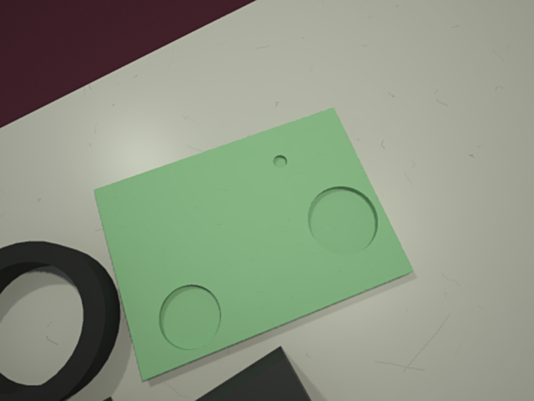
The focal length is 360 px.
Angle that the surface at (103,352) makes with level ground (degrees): 90
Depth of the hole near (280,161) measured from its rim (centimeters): 0.3
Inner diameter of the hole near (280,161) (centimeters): 1.0
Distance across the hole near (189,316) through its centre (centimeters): 4.1
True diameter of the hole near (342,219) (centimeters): 5.0
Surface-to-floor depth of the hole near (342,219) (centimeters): 0.5
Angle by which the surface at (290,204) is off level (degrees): 0
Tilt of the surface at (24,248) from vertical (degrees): 90
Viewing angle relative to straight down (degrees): 16
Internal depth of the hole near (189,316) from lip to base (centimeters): 0.5
